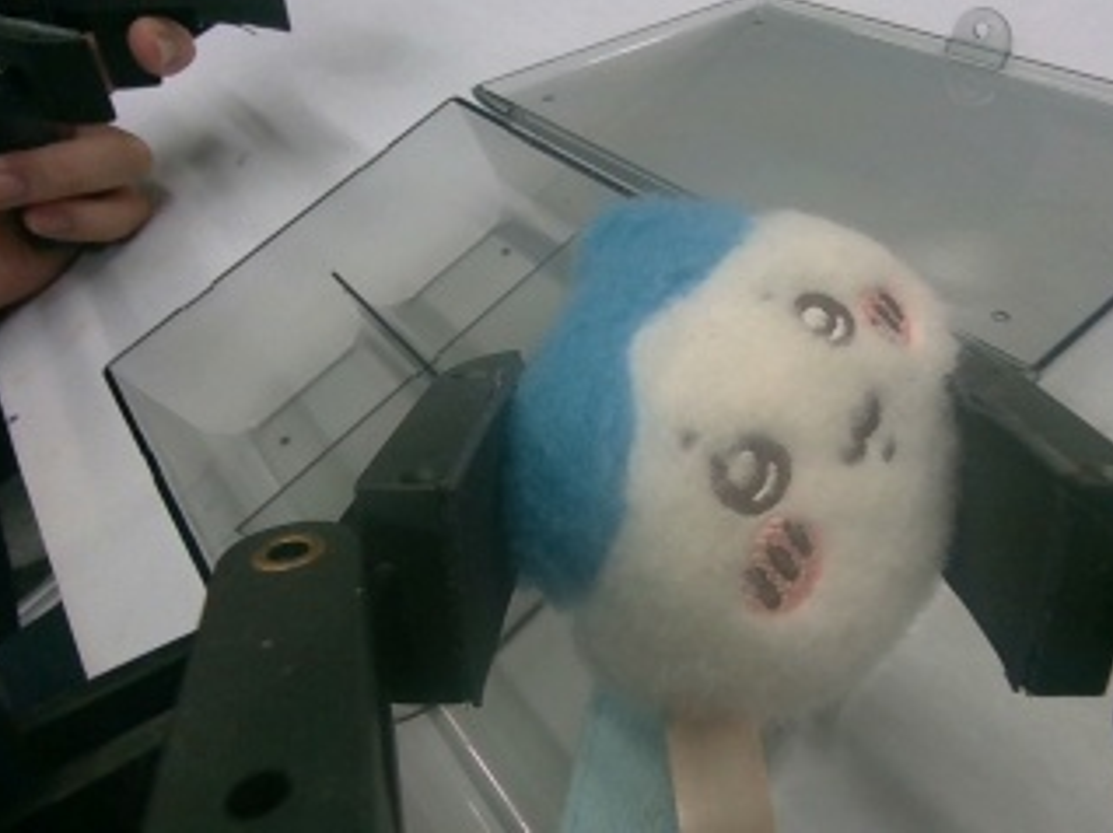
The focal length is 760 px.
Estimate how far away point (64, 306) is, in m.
0.303
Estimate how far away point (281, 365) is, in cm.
22.3
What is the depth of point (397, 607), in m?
0.070
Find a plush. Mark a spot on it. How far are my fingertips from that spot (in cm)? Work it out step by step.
Where the fingertips would meet: at (727, 457), depth ≈ 11.2 cm
Plush: at (726, 498), depth ≈ 7.5 cm
Ahead = object depth − fingertip depth = 7.5 − 11.2 = -3.7 cm
Right of the fingertips ≈ -0.3 cm
Down from the fingertips ≈ 0.2 cm
Distance = √(ahead² + right² + down²) = √((-3.7)² + (-0.3)² + 0.2²) = 3.7 cm
